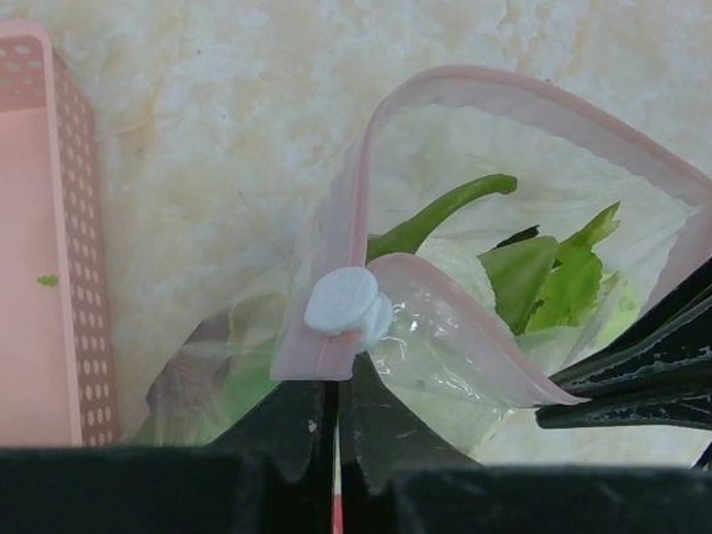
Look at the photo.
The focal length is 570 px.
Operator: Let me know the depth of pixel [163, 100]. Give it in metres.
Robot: 0.42 metres.
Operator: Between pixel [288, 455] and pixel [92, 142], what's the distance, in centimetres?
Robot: 39 centimetres.
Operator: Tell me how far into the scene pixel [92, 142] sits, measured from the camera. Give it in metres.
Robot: 0.40 metres.
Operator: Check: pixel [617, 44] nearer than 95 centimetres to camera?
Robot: Yes.
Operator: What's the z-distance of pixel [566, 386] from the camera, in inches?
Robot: 6 inches.
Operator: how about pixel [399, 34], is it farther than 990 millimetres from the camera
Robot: No.
